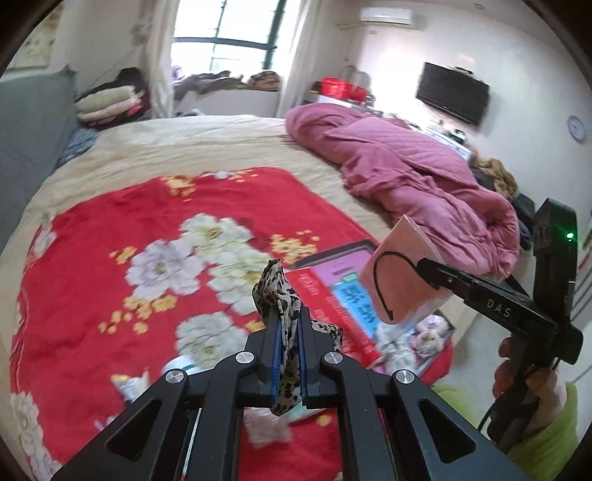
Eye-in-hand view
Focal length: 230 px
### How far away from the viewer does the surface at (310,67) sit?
2371 mm

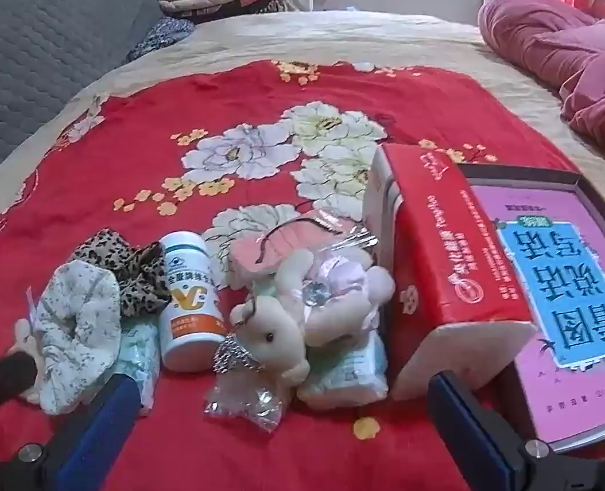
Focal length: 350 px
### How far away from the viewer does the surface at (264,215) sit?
345 mm

